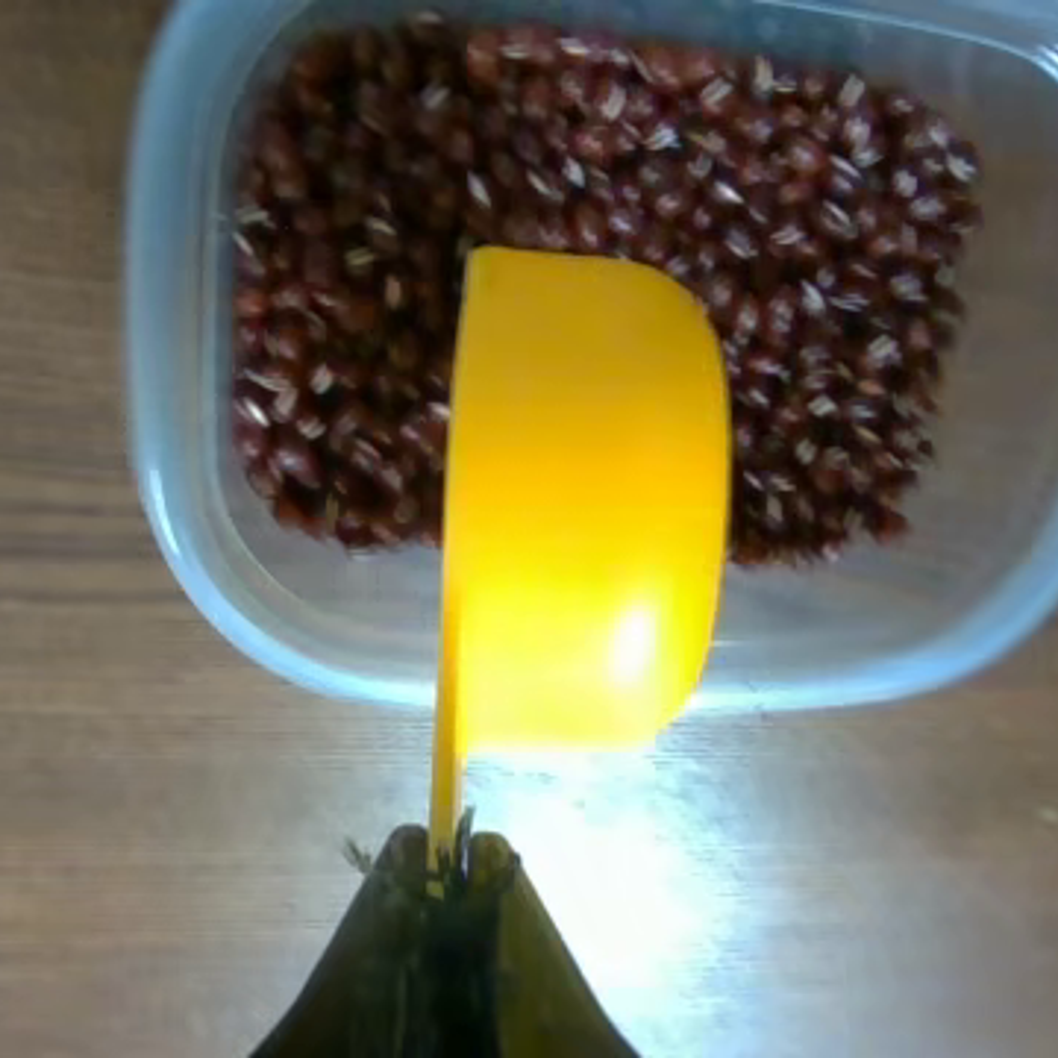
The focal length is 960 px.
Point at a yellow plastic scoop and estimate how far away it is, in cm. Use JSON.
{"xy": [589, 436], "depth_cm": 10.4}
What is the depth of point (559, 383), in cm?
10.5
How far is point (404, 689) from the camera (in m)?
0.151
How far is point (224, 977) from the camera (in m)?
0.251
